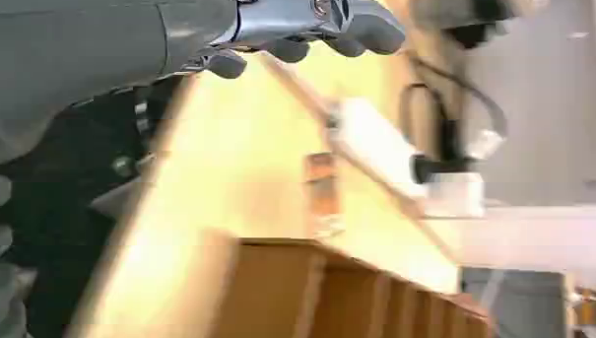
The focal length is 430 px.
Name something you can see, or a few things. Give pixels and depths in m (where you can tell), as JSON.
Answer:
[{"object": "wooden sorter box", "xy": [336, 319]}, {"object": "white power strip", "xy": [386, 151], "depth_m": 0.501}]

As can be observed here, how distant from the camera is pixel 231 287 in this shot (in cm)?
32.1

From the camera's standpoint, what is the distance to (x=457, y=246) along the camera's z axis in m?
0.702

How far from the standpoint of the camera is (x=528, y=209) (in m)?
0.567

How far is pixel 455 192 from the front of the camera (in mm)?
559

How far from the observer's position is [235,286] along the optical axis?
318mm

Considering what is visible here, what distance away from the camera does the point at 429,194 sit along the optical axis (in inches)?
22.68
